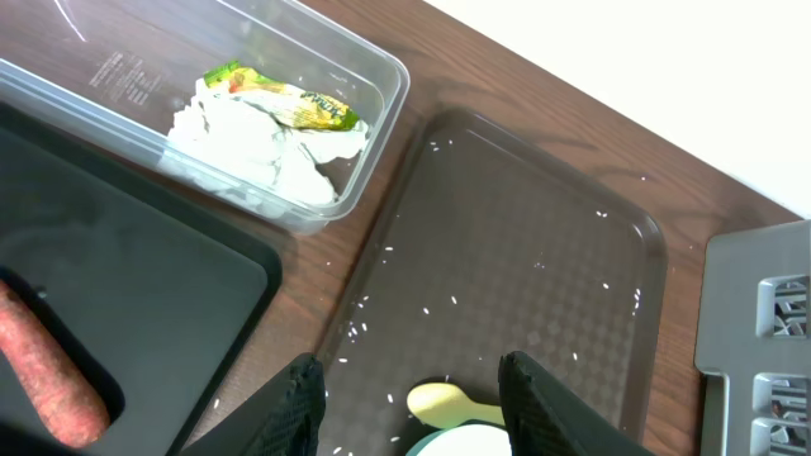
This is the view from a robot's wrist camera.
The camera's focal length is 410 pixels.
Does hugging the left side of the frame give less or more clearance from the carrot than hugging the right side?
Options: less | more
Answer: less
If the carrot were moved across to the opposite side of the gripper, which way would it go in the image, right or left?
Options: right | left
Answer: right
